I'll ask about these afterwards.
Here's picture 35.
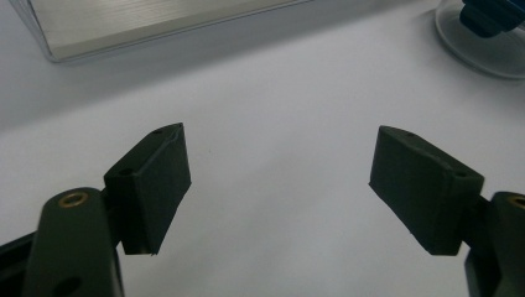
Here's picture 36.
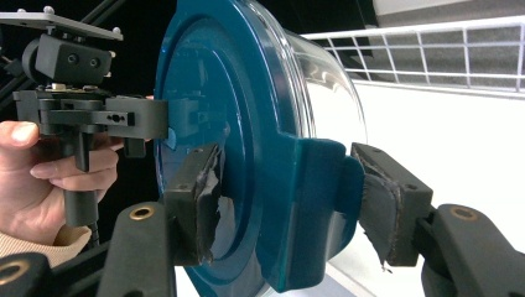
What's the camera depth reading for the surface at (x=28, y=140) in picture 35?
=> Approx. 16.1 cm
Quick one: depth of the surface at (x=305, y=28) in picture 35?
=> Approx. 26.1 cm
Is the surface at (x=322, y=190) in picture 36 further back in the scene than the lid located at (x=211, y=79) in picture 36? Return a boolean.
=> False
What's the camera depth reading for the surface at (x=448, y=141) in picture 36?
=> Approx. 36.0 cm
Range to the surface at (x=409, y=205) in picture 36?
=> Approx. 6.7 cm
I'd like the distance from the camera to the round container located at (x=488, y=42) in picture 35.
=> Approx. 29.5 cm
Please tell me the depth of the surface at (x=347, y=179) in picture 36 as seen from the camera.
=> Approx. 8.1 cm
